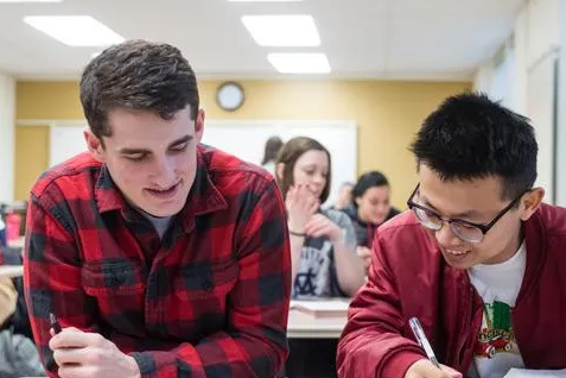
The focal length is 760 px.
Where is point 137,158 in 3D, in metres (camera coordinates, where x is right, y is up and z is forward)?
(-0.26, 0.05, 1.34)

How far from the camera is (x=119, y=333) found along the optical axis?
1.48 metres

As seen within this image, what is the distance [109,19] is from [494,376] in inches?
222

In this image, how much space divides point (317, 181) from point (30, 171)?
24.7 ft

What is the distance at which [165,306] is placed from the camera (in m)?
1.44

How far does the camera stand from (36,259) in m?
1.41

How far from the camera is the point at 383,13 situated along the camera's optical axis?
6.23m

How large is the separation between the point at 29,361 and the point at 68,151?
244 inches

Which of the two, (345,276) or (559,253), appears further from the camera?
(345,276)

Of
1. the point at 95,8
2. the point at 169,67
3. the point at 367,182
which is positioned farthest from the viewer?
the point at 95,8

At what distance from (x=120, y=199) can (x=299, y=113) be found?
8.10 meters

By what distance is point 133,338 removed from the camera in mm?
1487

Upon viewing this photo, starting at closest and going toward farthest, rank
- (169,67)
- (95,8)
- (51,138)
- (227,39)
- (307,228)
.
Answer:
1. (169,67)
2. (307,228)
3. (95,8)
4. (227,39)
5. (51,138)

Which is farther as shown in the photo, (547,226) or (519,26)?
(519,26)

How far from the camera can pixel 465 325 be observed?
1.46 m

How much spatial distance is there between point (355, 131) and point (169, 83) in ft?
26.8

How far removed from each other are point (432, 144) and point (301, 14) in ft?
16.7

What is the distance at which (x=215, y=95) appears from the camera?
948 cm

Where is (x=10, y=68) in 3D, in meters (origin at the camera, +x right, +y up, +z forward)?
(-3.24, 1.43, 9.10)

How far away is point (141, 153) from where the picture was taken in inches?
52.5

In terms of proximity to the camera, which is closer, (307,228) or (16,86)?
(307,228)

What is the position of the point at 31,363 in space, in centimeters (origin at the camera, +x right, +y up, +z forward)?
(-124, -86, 378)

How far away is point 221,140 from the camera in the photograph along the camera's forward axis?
31.0 ft
